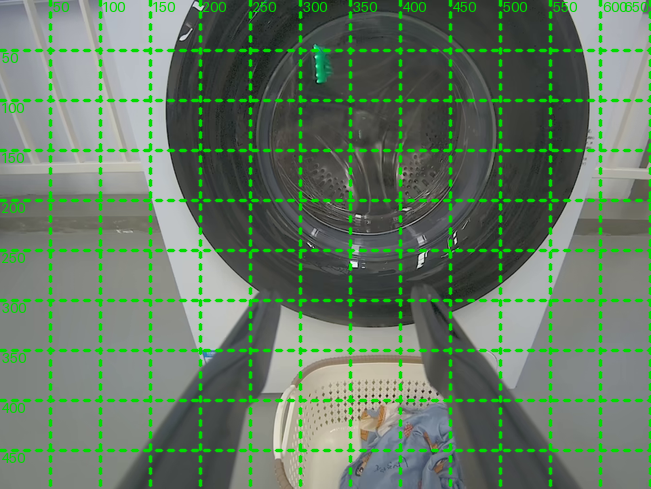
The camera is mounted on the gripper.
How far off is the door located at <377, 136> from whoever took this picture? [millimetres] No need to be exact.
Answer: Estimated at 442 mm.
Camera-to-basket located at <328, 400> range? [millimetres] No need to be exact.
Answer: Approximately 572 mm.
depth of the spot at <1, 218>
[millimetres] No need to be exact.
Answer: Close to 1309 mm.
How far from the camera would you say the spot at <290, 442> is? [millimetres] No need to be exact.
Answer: Its depth is about 464 mm.
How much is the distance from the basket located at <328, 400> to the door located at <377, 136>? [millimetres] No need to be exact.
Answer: They're about 433 mm apart.
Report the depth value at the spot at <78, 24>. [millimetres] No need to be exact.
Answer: About 1079 mm from the camera.
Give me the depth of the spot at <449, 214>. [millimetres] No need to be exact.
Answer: Depth: 467 mm.
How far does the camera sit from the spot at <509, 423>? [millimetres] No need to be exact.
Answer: I'd estimate 62 mm.
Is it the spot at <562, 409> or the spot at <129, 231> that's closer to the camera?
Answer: I'd say the spot at <562, 409>.
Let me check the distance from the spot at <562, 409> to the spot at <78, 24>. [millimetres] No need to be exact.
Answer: roughly 1667 mm
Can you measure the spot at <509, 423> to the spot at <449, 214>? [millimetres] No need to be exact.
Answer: Looks like 435 mm.
